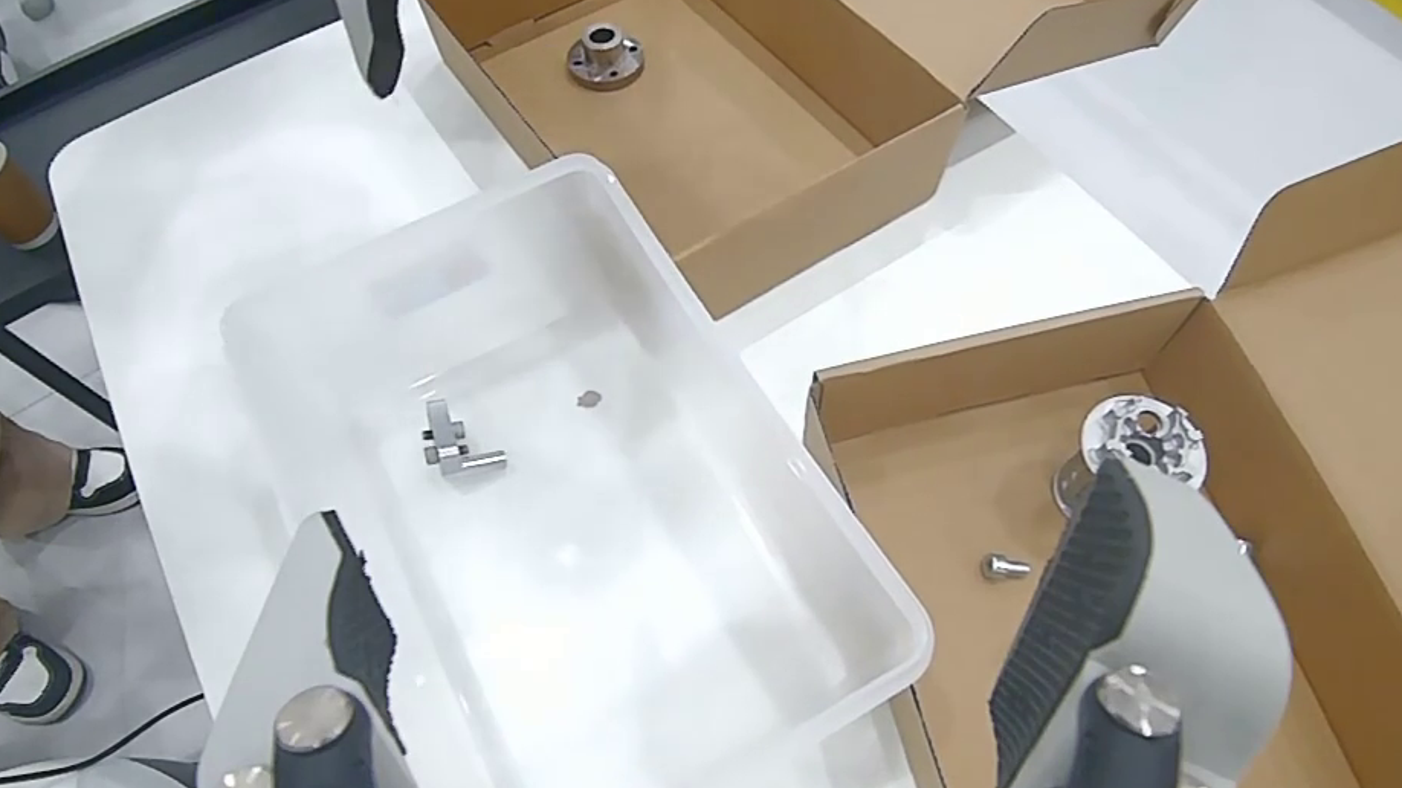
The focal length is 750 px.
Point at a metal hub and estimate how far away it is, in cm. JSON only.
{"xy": [605, 60], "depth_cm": 51.2}
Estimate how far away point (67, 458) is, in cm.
96.3
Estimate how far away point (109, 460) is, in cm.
98.7
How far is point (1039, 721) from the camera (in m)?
0.088
